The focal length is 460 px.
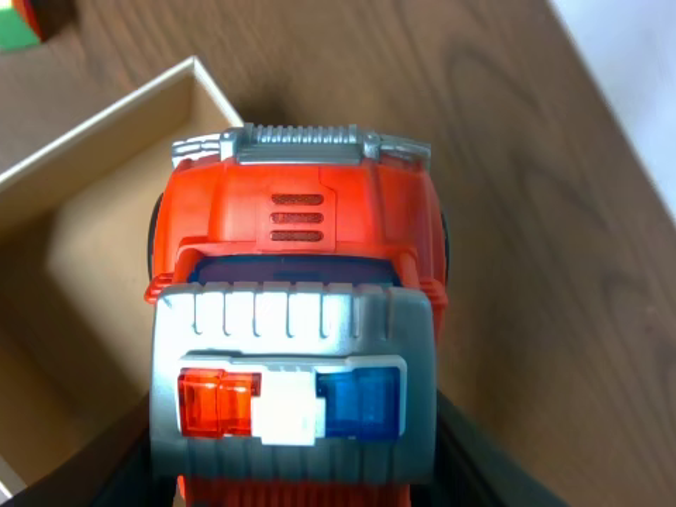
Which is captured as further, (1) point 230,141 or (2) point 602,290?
(2) point 602,290

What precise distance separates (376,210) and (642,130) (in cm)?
42.0

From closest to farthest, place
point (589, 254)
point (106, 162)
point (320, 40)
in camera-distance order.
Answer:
1. point (106, 162)
2. point (320, 40)
3. point (589, 254)

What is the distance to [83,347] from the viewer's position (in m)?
0.289

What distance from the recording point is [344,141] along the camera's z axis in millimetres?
89

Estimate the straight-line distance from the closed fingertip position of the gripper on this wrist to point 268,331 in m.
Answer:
0.036

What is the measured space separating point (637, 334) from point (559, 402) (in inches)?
3.93

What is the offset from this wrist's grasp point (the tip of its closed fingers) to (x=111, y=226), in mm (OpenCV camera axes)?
(-143, -53, 201)

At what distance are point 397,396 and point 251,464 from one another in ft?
0.080

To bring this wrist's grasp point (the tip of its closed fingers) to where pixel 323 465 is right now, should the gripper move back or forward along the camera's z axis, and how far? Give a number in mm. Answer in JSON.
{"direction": "back", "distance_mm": 25}

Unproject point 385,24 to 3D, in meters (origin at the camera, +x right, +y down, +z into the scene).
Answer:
(0.036, -0.179, 0.361)

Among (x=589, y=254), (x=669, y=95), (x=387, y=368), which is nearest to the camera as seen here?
(x=387, y=368)

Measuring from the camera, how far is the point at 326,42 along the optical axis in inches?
13.61

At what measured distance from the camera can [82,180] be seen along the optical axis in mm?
267

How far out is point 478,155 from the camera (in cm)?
38.7

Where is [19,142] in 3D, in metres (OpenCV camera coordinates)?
(-0.209, -0.073, 0.278)

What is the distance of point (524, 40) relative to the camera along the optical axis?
1.315ft

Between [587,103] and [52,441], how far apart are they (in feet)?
1.583

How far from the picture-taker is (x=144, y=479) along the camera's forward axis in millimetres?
66

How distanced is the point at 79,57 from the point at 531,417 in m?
0.447

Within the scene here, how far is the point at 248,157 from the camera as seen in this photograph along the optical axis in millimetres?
84

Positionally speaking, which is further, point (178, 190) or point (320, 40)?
point (320, 40)

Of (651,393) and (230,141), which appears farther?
(651,393)

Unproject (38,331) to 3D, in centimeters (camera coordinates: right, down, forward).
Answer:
(-19.6, 5.1, 27.9)

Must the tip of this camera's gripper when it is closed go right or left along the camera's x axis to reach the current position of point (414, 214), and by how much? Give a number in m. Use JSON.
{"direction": "right", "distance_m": 0.024}

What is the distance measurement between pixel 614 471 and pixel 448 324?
8.44 inches

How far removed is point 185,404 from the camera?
0.065 meters
